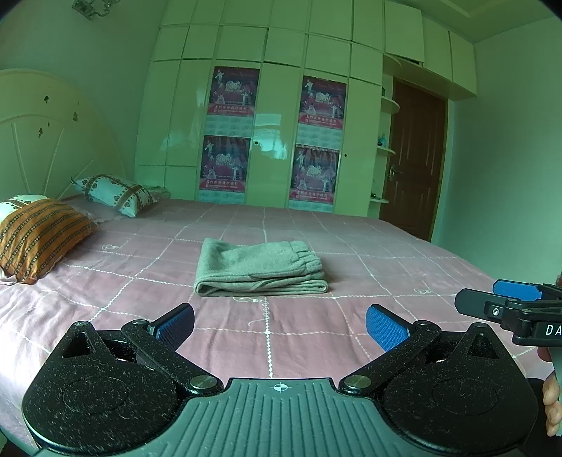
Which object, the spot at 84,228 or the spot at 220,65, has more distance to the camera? the spot at 220,65
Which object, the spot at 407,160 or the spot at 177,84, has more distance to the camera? the spot at 407,160
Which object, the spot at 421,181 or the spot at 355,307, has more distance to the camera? the spot at 421,181
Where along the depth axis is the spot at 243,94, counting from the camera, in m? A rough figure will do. 1.9 m
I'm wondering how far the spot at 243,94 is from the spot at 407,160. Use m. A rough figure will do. 1.9 m
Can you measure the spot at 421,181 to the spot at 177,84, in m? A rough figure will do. 2.8 m
